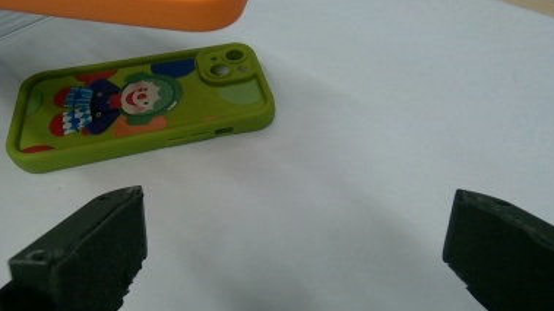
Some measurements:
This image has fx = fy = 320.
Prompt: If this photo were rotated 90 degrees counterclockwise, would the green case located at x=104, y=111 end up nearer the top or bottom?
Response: bottom

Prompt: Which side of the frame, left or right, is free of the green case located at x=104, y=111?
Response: right

